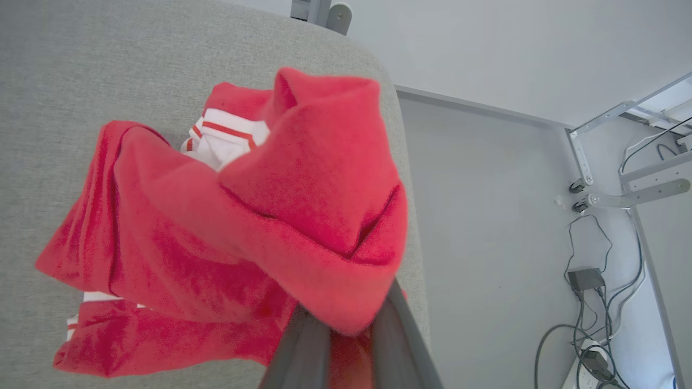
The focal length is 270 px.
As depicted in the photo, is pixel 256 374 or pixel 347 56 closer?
pixel 256 374

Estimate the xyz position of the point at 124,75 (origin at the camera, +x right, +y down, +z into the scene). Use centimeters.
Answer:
(-20.0, -10.5, 23.5)

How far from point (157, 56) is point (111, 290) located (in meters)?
0.224

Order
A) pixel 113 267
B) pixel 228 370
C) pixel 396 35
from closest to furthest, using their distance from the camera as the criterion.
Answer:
pixel 113 267 < pixel 228 370 < pixel 396 35

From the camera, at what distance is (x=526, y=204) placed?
766mm

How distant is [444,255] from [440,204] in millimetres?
131

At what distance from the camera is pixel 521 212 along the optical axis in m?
0.753

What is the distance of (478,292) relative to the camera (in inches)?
25.11

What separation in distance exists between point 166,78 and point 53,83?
8.5 cm

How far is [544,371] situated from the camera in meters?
0.615

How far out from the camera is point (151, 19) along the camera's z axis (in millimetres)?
272

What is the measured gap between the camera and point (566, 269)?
0.719 meters

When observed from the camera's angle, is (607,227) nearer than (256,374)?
No

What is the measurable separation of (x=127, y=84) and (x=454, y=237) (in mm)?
675

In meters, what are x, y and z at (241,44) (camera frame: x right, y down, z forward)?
(-0.118, -0.168, 0.301)

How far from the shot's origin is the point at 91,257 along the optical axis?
0.462ft

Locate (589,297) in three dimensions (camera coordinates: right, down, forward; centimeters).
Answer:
(65.8, 28.8, 70.1)

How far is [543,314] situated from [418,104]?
0.651 m

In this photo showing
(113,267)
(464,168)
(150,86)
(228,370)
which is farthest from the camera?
(464,168)

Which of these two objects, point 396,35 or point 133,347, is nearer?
point 133,347

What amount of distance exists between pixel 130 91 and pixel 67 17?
0.363 feet

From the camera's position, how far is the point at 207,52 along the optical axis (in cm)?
27.8

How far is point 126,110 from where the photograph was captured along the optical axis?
0.223m
